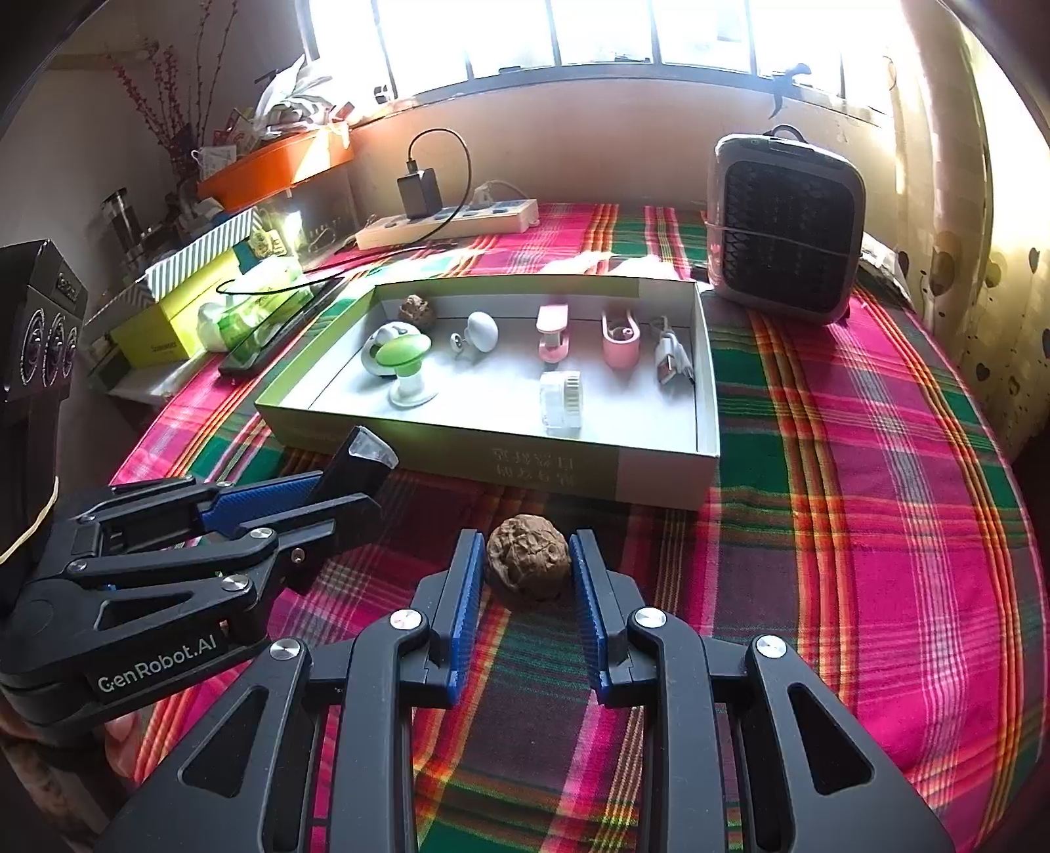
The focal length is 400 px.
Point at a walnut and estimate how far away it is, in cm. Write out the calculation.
Position in the image: (526, 546)
Edge pixels: (517, 595), (540, 517)
Apparent size = sqrt((540 - 517)^2 + (595 - 517)^2) = 81 px
Physical size ≈ 2.3 cm
Distance from the camera = focal length * physical size / apparent size = 400 * 2.3 / 81 = 11.4 cm
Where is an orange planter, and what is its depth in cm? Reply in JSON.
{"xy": [296, 158], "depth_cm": 41.0}
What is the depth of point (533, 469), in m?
0.163
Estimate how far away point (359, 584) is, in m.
0.156
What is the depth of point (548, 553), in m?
0.106
